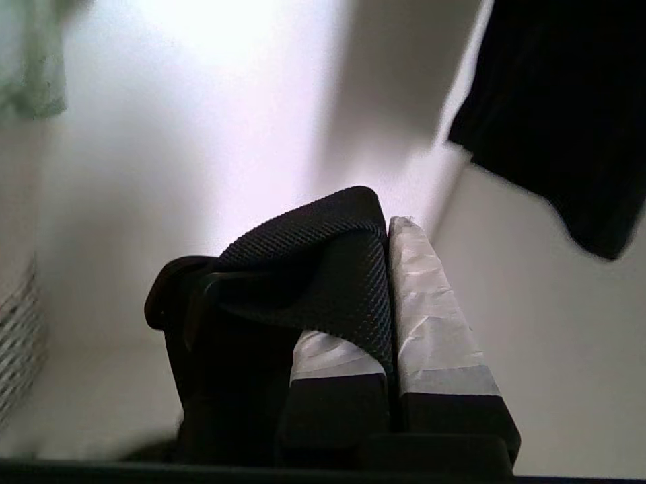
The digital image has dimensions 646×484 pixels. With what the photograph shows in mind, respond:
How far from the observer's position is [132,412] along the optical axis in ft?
1.94

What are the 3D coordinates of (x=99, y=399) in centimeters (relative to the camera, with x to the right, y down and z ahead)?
(-29.6, 21.0, 58.2)

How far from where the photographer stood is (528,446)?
58.8 cm

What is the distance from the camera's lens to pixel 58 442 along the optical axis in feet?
1.70

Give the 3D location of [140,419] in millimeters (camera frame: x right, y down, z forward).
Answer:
(-242, 237, 584)

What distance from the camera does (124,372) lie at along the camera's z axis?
24.36 inches

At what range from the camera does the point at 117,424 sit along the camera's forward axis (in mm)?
569

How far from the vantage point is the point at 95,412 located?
0.57 metres

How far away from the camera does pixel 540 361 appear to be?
0.58m

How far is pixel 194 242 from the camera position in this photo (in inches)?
23.30

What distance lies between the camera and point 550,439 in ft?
1.84
